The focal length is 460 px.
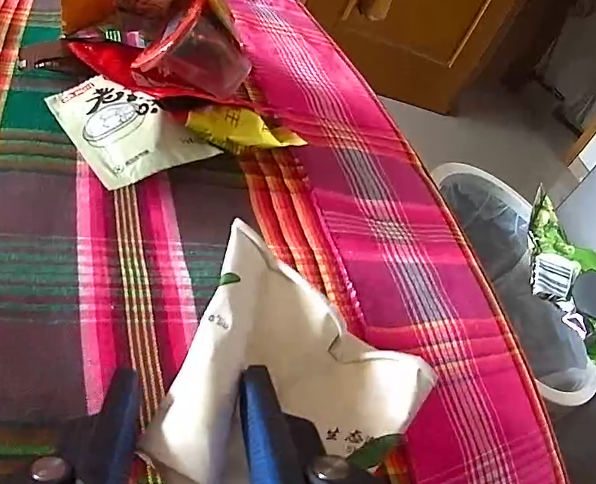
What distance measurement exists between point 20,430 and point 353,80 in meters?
0.32

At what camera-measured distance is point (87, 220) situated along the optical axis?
0.16 metres

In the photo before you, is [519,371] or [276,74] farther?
[276,74]

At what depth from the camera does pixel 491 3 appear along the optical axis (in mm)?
1397

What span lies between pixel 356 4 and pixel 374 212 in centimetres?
128.0

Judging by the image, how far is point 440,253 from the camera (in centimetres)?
24.6

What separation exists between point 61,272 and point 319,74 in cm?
24.3

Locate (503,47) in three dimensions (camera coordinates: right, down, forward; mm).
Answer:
(1340, -1179, 2510)

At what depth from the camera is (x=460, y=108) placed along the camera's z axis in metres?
1.96

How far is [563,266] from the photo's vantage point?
183 mm

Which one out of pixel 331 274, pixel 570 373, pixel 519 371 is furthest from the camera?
pixel 570 373

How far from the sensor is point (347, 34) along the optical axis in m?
1.38

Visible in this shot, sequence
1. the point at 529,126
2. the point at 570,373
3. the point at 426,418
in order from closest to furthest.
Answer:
the point at 426,418, the point at 570,373, the point at 529,126

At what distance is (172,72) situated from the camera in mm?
183

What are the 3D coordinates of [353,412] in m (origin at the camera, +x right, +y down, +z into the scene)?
(0.018, 0.050, 0.133)

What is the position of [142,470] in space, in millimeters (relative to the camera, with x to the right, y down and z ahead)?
(-42, 65, 115)

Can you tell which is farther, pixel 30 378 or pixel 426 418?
pixel 426 418

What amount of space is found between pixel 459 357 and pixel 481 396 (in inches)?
0.83

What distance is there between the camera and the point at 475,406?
0.19 metres

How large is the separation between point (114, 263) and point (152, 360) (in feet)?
0.13

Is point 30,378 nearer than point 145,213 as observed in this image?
Yes

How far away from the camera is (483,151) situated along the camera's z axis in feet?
5.80

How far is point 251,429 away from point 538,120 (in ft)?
10.34
